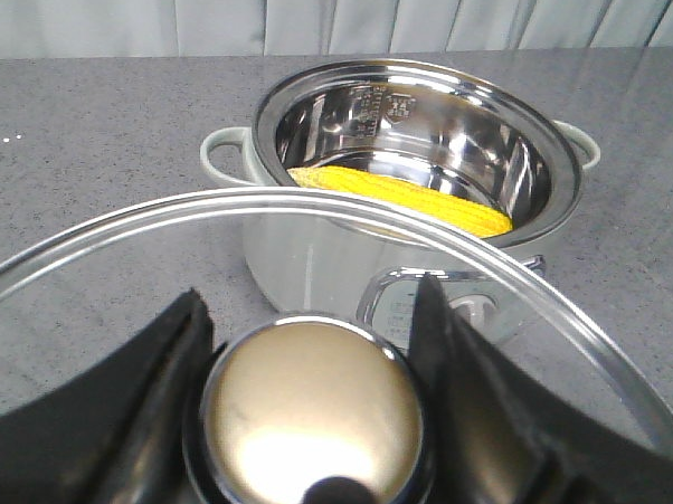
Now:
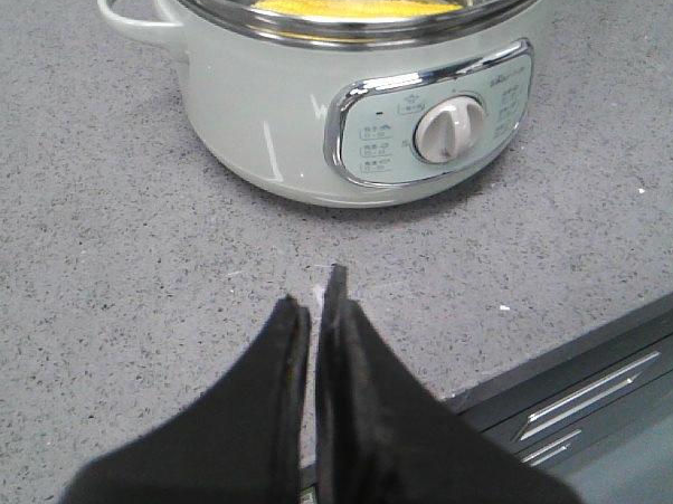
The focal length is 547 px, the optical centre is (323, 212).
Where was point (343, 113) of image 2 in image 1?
[381, 287]
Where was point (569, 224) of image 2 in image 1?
hidden
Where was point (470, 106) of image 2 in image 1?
[485, 304]
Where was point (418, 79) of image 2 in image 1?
[446, 276]
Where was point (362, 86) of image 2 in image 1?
[400, 271]
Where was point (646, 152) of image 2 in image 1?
[635, 359]
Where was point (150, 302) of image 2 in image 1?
hidden
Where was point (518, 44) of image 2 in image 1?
[533, 259]
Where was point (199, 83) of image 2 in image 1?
[264, 231]
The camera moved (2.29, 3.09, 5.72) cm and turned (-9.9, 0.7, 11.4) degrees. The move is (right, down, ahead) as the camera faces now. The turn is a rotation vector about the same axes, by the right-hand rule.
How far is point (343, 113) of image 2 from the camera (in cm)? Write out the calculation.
Same point in image 1: (381, 287)
Lens distortion: small
Without the rotation = (381, 287) rotated by (9.9, -0.7, -11.4) degrees = (378, 180)
Shift in y = 180 − 113 = 67 px
Pixels from centre = 180 − 212 = -32 px
Depth = (focal length × move down − pixels from centre × move ahead) / shift = (547 × 3.09 − (-32) × 5.72) / 67 = (1690.23 − (-183.04)) / 67 = 1873.27 / 67 = 28.0 cm
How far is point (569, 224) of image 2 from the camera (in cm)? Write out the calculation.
Same point in image 1: hidden, so can't triangulate
Estimated depth ≈ 34.8 cm
